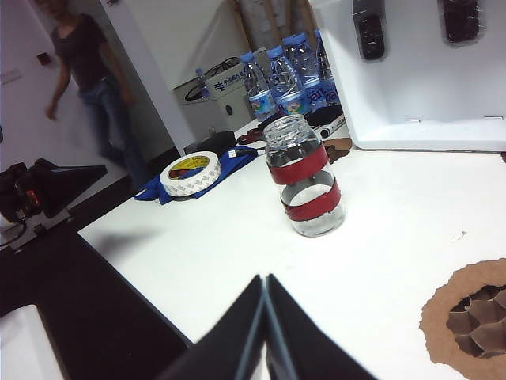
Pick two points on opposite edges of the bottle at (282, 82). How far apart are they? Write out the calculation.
True size ≈ 6.0 cm
Edge pixels: (271, 87), (298, 77)
Size in the image = √((298 − 271)² + (87 − 77)²) = 29 px
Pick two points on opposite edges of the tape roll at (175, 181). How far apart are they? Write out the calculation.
True size ≈ 11.0 cm
Edge pixels: (163, 186), (218, 161)
Size in the image = √((218 − 163)² + (186 − 161)²) = 60 px
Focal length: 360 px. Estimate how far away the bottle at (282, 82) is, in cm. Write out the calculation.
Distance from the camera = focal length × true size / size in the image = 360 × 6.0 / 29 = 74.5 cm
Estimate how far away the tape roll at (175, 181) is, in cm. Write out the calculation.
Distance from the camera = focal length × true size / size in the image = 360 × 11.0 / 60 = 66.0 cm
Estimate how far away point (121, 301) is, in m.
1.917
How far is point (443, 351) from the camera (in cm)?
23.9
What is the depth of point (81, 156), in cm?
386.6
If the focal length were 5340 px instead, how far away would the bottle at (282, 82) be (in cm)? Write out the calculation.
Distance from the camera = focal length × true size / size in the image = 5340 × 6.0 / 29 = 1104.8 cm
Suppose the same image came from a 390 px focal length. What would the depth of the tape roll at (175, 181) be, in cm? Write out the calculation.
Distance from the camera = focal length × true size / size in the image = 390 × 11.0 / 60 = 71.5 cm
